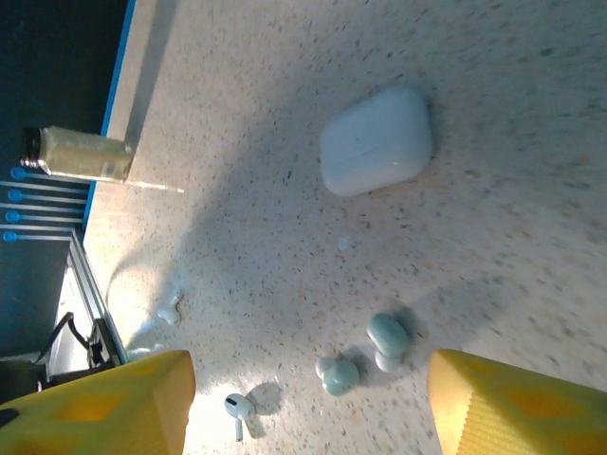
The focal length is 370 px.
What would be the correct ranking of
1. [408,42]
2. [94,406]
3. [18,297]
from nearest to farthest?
[94,406] < [408,42] < [18,297]

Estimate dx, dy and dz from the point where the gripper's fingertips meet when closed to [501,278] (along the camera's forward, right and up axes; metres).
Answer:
(0.056, 0.078, 0.016)

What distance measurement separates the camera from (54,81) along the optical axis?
517 millimetres

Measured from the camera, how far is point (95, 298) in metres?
0.53

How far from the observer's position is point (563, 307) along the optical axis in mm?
133

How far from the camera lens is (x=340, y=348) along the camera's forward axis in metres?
0.21

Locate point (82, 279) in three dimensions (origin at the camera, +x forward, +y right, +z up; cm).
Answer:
(58.3, -35.1, -7.6)

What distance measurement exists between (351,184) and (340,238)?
0.04 m

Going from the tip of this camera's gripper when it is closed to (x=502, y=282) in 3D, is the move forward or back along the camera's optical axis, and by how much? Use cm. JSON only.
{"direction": "forward", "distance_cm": 5.6}

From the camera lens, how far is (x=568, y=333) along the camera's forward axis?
13.2 cm

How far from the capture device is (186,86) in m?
0.36

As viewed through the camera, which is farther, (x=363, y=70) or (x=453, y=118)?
(x=363, y=70)

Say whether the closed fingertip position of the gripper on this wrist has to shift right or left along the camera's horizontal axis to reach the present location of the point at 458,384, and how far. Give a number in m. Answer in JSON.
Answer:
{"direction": "right", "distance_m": 0.030}

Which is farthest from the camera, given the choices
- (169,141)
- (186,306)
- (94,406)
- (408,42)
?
(169,141)

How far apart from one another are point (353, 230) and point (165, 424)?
0.475 feet

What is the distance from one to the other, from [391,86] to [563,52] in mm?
75

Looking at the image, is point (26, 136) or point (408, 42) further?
point (26, 136)

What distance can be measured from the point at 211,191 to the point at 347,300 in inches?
6.50

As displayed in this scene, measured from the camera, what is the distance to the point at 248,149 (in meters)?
0.28

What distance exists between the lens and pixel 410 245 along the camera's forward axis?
17.9 cm

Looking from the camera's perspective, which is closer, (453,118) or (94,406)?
(94,406)

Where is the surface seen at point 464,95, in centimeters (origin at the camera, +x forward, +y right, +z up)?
(16.3, 7.1, 6.0)

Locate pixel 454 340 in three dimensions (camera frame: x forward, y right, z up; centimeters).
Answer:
(16.1, 6.5, -4.8)

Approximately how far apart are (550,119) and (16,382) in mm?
477

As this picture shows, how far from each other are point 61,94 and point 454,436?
0.64 metres

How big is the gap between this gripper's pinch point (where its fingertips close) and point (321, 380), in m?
0.13

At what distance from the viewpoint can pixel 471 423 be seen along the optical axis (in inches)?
2.76
